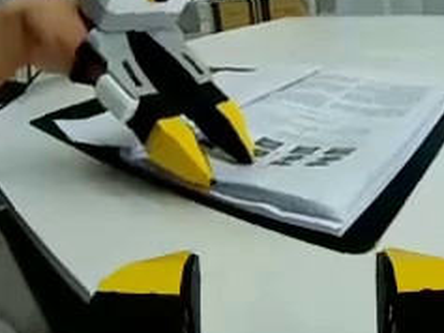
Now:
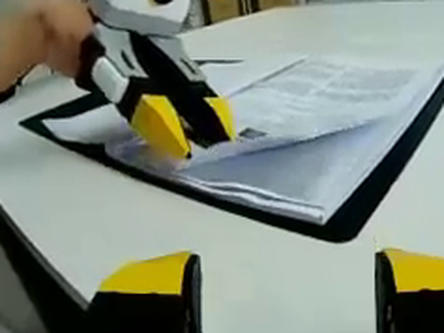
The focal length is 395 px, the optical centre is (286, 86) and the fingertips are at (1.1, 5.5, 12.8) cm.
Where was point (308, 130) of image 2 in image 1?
[323, 141]
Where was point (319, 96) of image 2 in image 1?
[334, 108]
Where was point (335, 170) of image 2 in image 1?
[351, 183]
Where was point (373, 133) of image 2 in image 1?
[388, 148]
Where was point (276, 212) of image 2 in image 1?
[292, 223]
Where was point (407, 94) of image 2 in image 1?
[421, 110]
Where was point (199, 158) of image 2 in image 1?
[214, 165]
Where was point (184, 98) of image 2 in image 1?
[195, 104]
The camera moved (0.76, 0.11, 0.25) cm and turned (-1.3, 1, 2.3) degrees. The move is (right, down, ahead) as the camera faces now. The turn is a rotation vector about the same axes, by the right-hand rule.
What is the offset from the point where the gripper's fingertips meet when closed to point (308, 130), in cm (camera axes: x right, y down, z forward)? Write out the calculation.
Same point in image 1: (323, 141)
Lens distortion: small
With the camera's turn undone = (323, 141) rotated by (1.3, -1, -2.3) degrees = (318, 130)
Shift in x = 318 − 308 = 10 px
Pixels from centre = 318 − 286 = 32 px
Depth = (focal length × move right − pixels from centre × move ahead) / shift = (395 × 0.76 − 32 × 0.25) / 10 = (300.2 − 8) / 10 = 292.2 / 10 = 29.2 cm
Right of the camera = (x − centre x) × depth / focal length = (308 − 286) × 29.2 / 395 = 1.6 cm
Down from the camera = (y − centre y) × depth / focal length = (130 − 86) × 29.2 / 395 = 3.3 cm
Offset = (right, down, depth) − fingertips = (1.6, 3.3, 29.2) − (1.1, 5.5, 12.8) = (0.5, -2.2, 16.4) cm
Would the fingertips close on that exact spot? no
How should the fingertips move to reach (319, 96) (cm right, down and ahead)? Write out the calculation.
Same point in image 1: (334, 108)
Lens distortion: small
With the camera's turn undone = (334, 108) rotated by (1.3, -1, -2.3) degrees = (328, 97)
Shift in x = 328 − 319 = 9 px, too small to triangulate
Depth by eye ≈ 36.3 cm
Right of the camera = (x − centre x) × depth / focal length = (319 − 286) × 36.3 / 395 = 3.0 cm
Down from the camera = (y − centre y) × depth / focal length = (96 − 86) × 36.3 / 395 = 0.9 cm
Offset = (right, down, depth) − fingertips = (3.0, 0.9, 36.3) − (1.1, 5.5, 12.8) = (1.9, -4.6, 23.5) cm
Would the fingertips close on that exact spot? no
